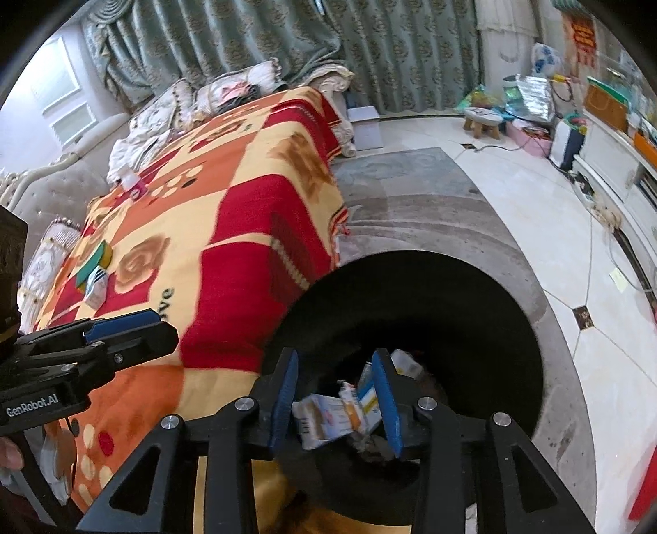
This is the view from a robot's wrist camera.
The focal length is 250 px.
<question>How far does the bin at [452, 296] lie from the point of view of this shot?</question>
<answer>Somewhere near 19.7 centimeters.</answer>
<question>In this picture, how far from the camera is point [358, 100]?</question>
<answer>Its depth is about 150.9 centimeters.</answer>
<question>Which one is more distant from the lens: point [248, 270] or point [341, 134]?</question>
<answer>Point [341, 134] is deeper.</answer>
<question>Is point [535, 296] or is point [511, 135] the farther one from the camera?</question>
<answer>Point [511, 135], it's more distant.</answer>
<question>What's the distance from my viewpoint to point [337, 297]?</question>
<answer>Estimated at 21.8 centimeters.</answer>
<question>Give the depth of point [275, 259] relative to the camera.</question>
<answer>The camera is 23.6 centimeters from point [275, 259].</answer>
